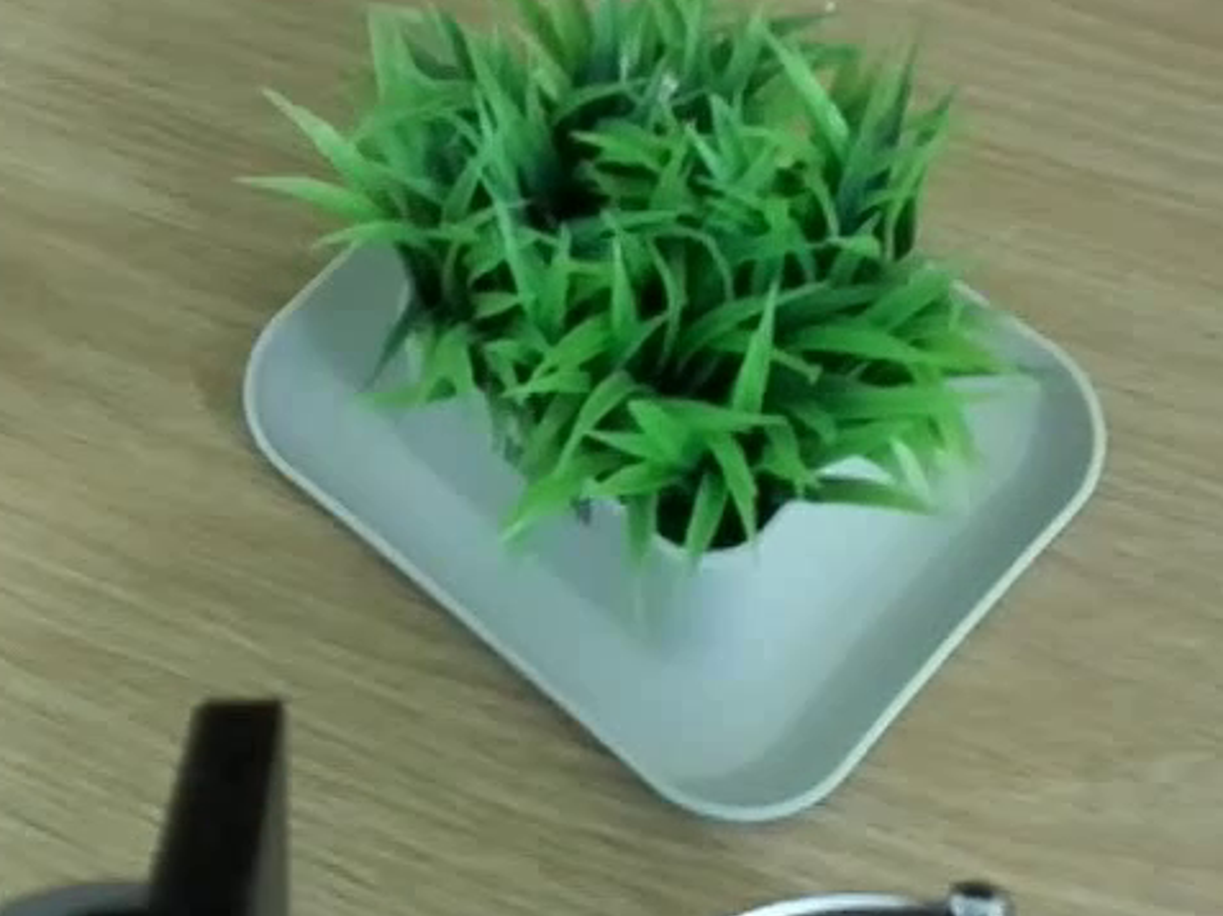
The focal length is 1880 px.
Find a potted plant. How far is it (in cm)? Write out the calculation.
Position in the image: (632, 160)
Opposite edges: (396, 404), (916, 95)
Apparent size = sqrt((916 - 396)^2 + (404 - 95)^2) = 605 px
True size: about 9.0 cm
Distance from the camera = focal length * true size / apparent size = 1880 * 9.0 / 605 = 28.0 cm
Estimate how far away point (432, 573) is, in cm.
34.6
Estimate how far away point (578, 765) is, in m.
0.335
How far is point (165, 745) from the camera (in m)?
0.343
